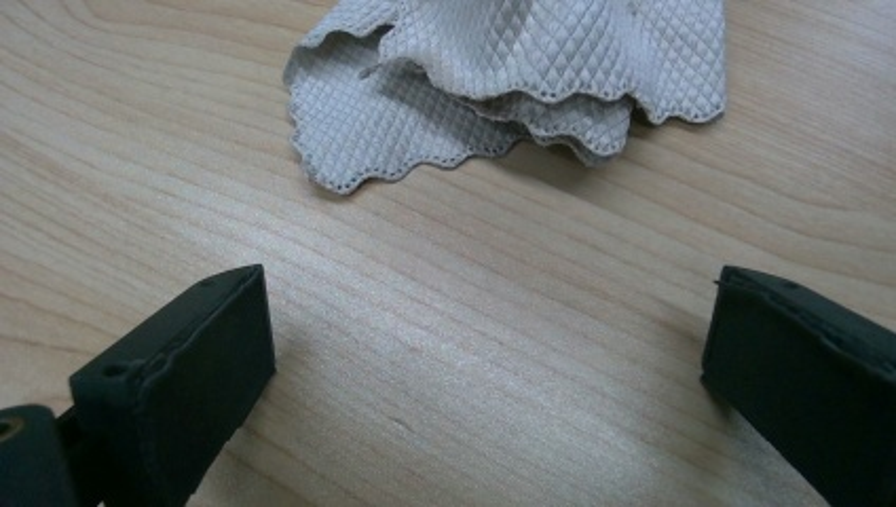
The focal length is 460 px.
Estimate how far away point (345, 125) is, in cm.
12.2
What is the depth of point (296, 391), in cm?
9.4
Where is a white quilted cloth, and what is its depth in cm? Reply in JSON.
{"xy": [558, 51], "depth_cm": 10.0}
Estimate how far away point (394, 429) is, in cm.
9.0
